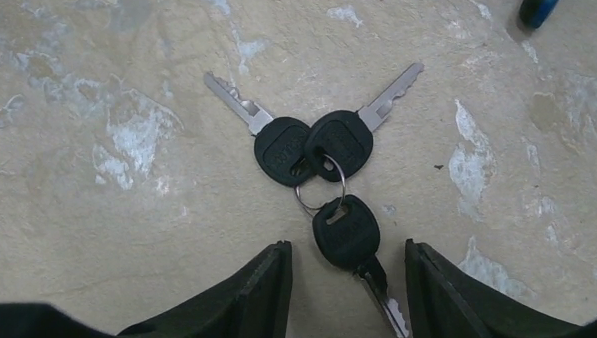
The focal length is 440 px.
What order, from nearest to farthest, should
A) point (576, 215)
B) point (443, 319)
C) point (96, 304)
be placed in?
point (443, 319) < point (576, 215) < point (96, 304)

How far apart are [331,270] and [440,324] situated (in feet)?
0.250

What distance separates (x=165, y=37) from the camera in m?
0.169

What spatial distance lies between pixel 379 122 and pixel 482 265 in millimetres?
63

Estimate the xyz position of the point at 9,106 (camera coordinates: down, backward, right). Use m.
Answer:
(-0.024, -0.177, -0.108)

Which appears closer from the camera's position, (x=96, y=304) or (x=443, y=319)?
(x=443, y=319)

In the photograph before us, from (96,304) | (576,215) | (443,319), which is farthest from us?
(96,304)

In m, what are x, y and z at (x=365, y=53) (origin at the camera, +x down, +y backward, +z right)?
(-0.043, -0.158, 0.025)

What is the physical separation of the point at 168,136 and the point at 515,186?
0.421 ft

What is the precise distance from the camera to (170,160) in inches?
6.57

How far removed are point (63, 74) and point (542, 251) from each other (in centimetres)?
18.9

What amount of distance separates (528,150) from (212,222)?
11.8 cm

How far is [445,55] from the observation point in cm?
15.4

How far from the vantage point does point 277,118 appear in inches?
6.19

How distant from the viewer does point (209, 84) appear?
0.166 meters

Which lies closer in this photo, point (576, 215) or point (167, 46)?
point (576, 215)

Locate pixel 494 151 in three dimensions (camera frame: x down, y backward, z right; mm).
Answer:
(-6, -150, 71)

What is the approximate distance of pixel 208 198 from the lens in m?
0.164

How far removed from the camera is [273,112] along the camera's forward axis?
16.2 centimetres

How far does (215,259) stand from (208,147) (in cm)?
4.1

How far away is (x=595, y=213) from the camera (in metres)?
0.144

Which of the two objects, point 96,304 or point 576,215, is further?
point 96,304

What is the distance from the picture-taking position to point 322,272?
15.7cm
